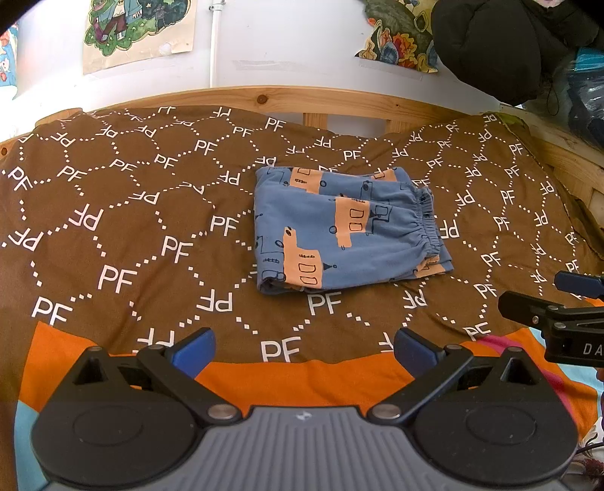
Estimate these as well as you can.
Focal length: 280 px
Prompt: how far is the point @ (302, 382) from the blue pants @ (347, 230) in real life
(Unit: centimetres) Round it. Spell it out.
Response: eighteen centimetres

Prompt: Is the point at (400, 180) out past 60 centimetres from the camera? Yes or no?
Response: no

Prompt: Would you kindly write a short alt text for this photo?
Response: A robot gripper faces a folded blue garment with an orange pattern on a brown patterned bedspread.

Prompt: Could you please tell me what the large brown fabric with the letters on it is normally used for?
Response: Covering a bed

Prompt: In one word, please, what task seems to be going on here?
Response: Folding

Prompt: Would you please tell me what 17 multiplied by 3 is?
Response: Fifty-one

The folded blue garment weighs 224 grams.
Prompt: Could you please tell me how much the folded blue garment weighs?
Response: The folded blue garment weighs 224 grams.

